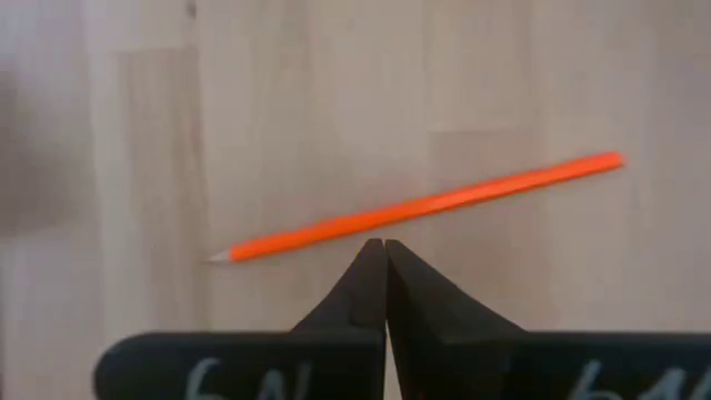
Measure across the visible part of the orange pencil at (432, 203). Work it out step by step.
True size ≈ 17.0 cm
Endpoints: (210, 259), (622, 156)
Size in the image = sqrt((622 - 210)^2 + (259 - 156)^2) = 425 px
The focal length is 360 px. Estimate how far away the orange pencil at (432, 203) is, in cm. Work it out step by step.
Depth = focal length * true size / size in the image = 360 * 17.0 / 425 = 14.4 cm
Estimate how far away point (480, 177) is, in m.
0.145
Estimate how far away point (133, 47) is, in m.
0.148
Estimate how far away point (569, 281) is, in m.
0.144
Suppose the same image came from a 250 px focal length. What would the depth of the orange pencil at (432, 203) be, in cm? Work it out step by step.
Depth = focal length * true size / size in the image = 250 * 17.0 / 425 = 10.0 cm
